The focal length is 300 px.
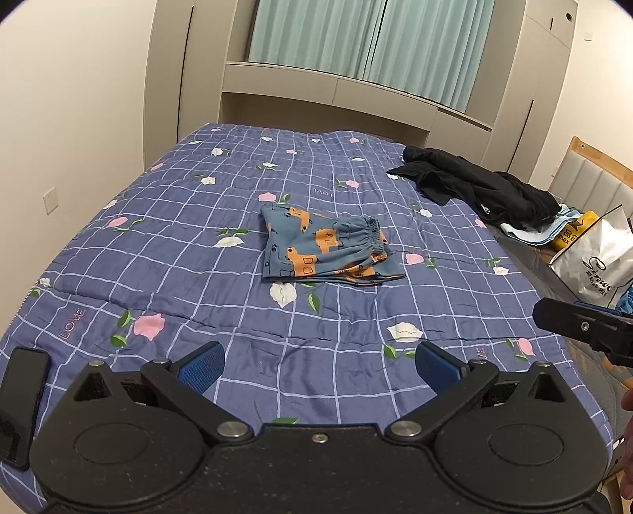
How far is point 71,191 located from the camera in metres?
1.024

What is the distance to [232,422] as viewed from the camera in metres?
0.063

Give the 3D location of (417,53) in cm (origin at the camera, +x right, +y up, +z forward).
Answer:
(75.1, 169.7, 172.8)

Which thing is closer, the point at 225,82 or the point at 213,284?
the point at 213,284

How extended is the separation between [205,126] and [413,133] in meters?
1.360

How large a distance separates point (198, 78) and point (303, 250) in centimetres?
165.3

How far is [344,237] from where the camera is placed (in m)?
0.554

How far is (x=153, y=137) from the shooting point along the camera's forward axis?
1621 mm

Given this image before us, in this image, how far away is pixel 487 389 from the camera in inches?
3.04

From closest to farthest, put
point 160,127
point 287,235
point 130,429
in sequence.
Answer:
point 130,429, point 287,235, point 160,127

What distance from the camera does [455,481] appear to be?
0.140 feet

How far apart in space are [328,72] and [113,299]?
2.178 metres

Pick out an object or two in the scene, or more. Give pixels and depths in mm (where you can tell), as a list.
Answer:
- phone (20, 399)
- padded headboard (594, 186)
- black jacket (487, 190): 983 mm
- floral quilt (166, 253): 446 mm

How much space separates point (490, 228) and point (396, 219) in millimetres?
498

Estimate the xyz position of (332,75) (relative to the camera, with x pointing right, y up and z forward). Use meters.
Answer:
(0.071, 1.201, 1.511)

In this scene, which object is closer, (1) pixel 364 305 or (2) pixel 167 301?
(2) pixel 167 301

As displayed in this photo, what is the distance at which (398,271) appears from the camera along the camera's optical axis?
519 mm

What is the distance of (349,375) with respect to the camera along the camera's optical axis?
345 mm
